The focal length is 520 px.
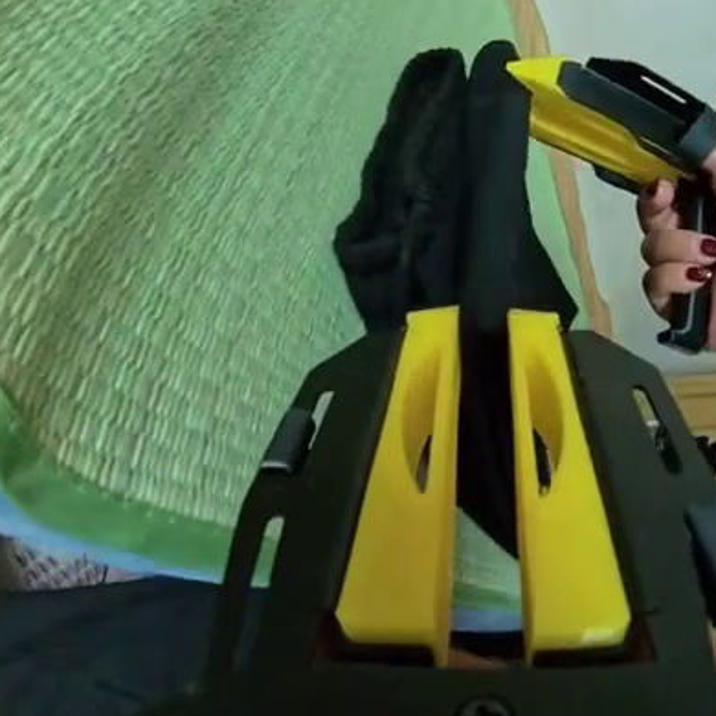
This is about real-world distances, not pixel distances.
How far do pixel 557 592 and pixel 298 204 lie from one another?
8.95 inches

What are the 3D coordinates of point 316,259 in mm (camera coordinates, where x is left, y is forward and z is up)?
(22, 267, 50)

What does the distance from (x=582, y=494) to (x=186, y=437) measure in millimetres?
148

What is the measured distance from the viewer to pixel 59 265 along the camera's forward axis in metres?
0.15

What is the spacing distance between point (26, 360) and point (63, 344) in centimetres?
1.3

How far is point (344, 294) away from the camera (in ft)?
0.94

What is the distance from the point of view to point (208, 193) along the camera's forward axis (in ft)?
0.67

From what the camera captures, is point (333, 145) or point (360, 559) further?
point (333, 145)

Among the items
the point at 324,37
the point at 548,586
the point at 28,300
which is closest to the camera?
the point at 548,586

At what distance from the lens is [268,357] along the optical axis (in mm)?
230

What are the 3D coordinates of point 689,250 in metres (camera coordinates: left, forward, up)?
(-0.174, 0.233, 0.058)

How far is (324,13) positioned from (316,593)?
1.045 ft

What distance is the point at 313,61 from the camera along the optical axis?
0.27 m

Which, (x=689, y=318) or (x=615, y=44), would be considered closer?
(x=689, y=318)

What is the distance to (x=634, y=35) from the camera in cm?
92.9

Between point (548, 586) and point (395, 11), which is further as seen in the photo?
point (395, 11)

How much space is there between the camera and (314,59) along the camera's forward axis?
271 mm

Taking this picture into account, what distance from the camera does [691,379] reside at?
7.262 feet

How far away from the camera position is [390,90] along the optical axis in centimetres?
35.3

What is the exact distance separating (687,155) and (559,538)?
0.792 feet

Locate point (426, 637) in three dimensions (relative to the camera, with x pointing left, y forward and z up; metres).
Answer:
(-0.008, 0.064, -0.038)

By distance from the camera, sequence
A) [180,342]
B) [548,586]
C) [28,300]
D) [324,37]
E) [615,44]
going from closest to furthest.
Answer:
[548,586], [28,300], [180,342], [324,37], [615,44]
